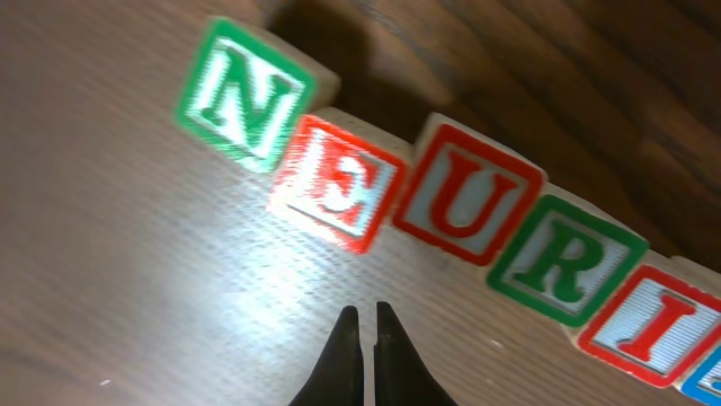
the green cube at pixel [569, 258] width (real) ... 0.029 meters
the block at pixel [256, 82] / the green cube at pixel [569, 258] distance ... 0.089 meters
